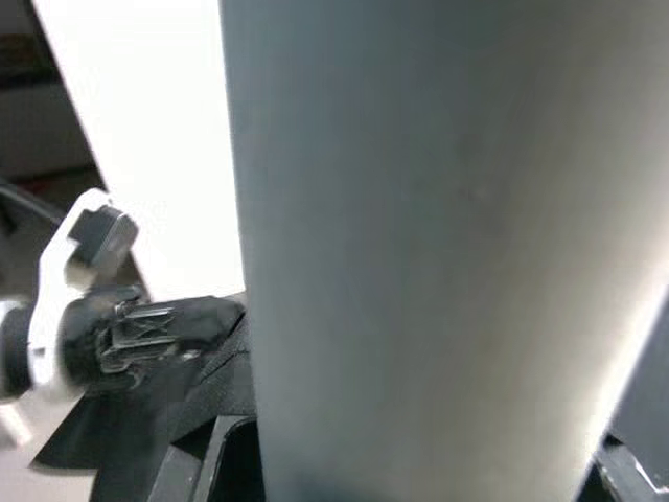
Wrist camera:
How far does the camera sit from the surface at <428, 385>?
Estimated at 50 mm.
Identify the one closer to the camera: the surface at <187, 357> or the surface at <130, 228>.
The surface at <187, 357> is closest.
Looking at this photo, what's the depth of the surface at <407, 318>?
It's 47 mm away.
